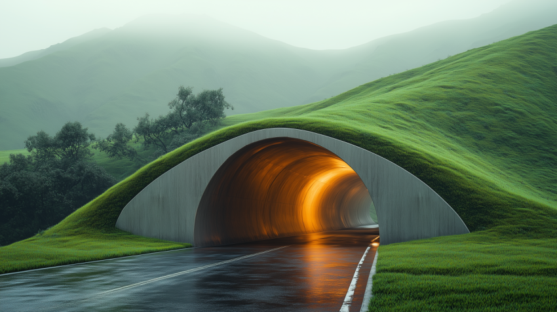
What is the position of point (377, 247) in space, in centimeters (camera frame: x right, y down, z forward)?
(419, 386, 1986)

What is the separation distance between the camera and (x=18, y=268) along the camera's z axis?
13.4 metres

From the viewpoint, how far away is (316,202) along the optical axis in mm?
41000

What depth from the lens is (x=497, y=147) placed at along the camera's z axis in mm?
33781

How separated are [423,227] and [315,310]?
1329 centimetres

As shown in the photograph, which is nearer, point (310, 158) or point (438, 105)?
point (310, 158)

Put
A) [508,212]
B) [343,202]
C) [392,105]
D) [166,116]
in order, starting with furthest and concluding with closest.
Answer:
[166,116], [343,202], [392,105], [508,212]

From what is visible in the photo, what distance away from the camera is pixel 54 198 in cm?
4759

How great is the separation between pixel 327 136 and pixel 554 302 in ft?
52.0

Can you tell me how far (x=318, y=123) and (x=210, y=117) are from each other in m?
46.6

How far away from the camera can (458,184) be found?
69.6 ft

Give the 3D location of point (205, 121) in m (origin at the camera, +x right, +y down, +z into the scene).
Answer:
(-11.13, -5.24, 71.69)

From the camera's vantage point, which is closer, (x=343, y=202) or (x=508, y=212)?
(x=508, y=212)

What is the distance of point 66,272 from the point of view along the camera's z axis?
41.2 feet

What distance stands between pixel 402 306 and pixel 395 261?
578cm

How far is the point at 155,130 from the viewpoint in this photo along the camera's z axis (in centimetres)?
6856

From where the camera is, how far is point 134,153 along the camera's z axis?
67.8m

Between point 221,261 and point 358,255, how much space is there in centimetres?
507

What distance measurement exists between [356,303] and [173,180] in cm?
1611

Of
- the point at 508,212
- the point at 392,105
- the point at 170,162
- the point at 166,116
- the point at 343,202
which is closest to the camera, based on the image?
the point at 508,212

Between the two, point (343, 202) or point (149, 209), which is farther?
point (343, 202)

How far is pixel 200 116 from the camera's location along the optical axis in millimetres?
70188

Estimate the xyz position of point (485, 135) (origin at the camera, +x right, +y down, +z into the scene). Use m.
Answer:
(15.60, -1.55, 35.41)
